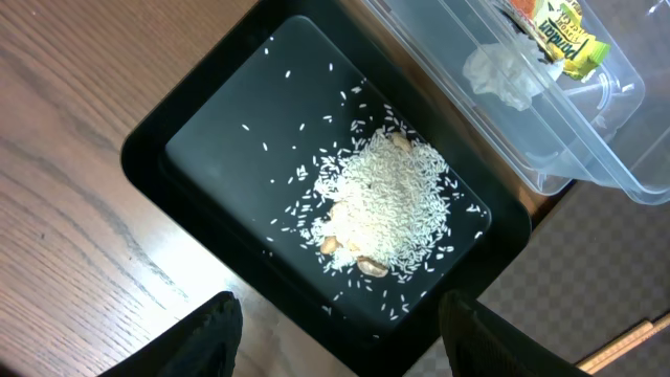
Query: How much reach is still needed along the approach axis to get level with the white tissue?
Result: I'd say 18.2 cm.
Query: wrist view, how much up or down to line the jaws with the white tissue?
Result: The white tissue is 4.1 cm up.
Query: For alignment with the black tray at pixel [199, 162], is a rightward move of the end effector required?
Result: no
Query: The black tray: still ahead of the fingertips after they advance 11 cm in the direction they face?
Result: yes
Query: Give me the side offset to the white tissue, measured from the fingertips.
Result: Just about 11.3 cm to the right.
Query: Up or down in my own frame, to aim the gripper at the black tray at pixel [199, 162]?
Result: Go down.
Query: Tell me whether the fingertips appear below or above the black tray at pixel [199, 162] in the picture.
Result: In the picture, the fingertips are below the black tray at pixel [199, 162].
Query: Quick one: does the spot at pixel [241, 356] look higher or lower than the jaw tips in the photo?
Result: In the photo, the spot at pixel [241, 356] appears lower than the jaw tips.
